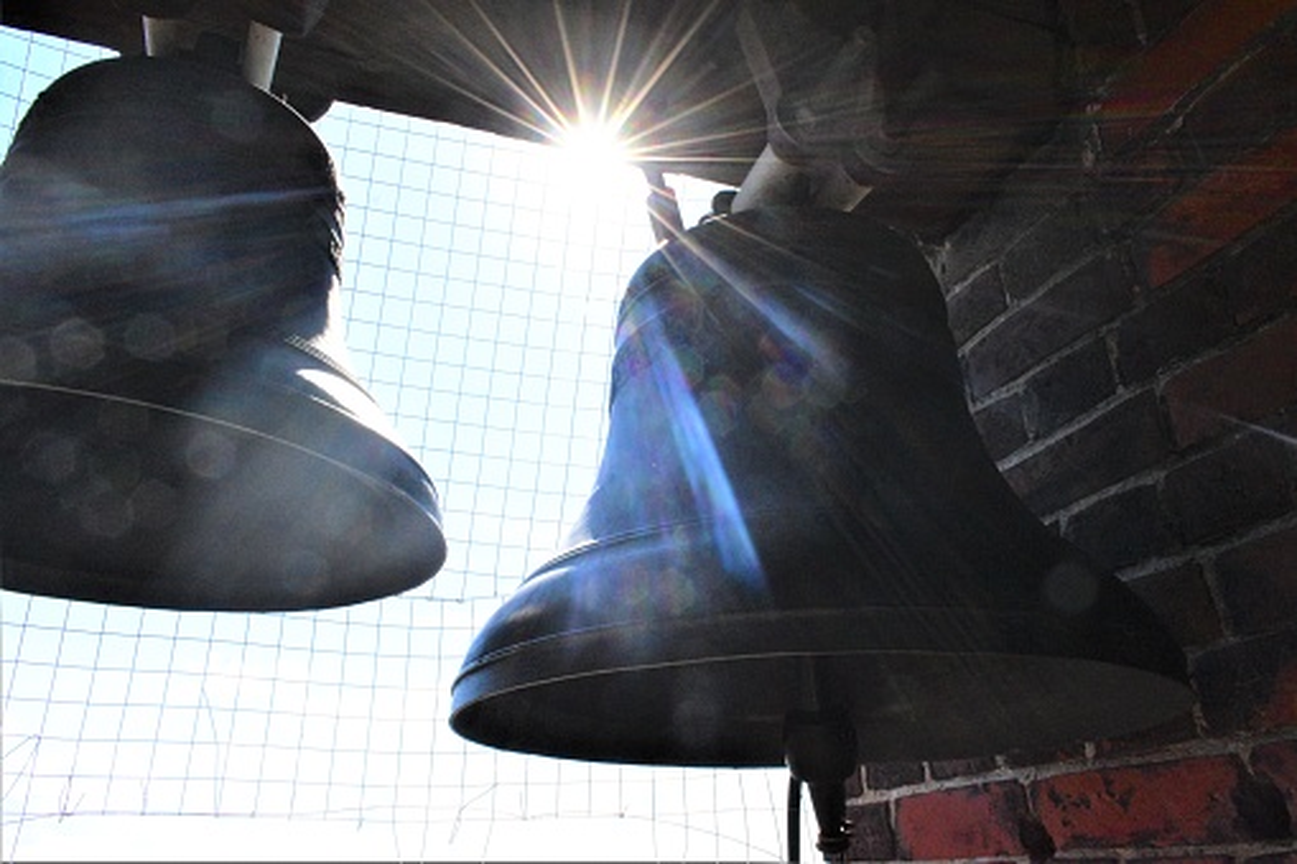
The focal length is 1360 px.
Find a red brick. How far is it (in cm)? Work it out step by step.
Pixel: (1142, 806)
Edge pixels: (1038, 811), (1232, 799)
Apparent span = √((1232 - 1038)² + (811 - 799)²) = 194 px
Physical span ≈ 18.0 cm
Distance from the camera = focal length × physical span / apparent span = 1360 × 18.0 / 194 = 126.2 cm
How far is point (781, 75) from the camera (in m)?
1.374
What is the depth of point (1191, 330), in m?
1.287
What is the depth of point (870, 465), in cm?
113.7
